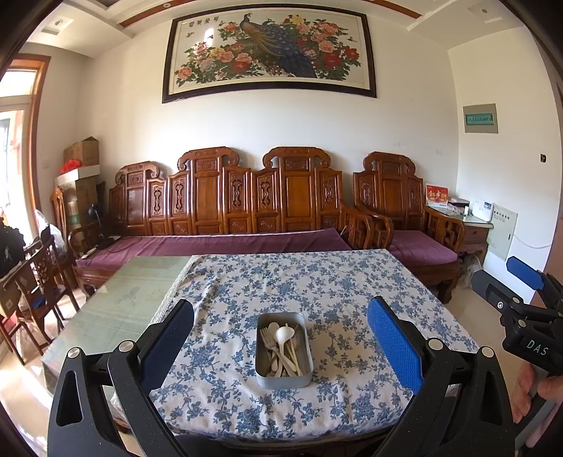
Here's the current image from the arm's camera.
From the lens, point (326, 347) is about 0.50 meters away.
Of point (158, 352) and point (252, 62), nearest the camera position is point (158, 352).
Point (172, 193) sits 1.60 meters from the camera.
